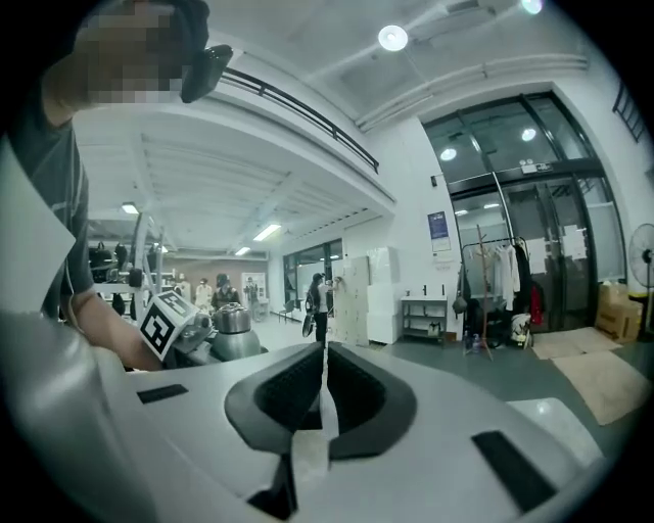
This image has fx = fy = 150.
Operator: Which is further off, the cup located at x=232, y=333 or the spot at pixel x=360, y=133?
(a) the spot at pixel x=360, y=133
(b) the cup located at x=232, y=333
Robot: a
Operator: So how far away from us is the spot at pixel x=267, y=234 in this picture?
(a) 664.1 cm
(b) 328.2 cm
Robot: b
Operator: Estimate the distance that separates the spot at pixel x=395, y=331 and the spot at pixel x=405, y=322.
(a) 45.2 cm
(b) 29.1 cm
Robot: b
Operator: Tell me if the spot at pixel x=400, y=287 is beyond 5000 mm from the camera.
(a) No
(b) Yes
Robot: a
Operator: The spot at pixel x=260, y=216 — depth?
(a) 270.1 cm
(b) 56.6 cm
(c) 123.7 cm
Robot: a
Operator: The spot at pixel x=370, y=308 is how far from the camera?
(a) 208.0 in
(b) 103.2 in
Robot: b
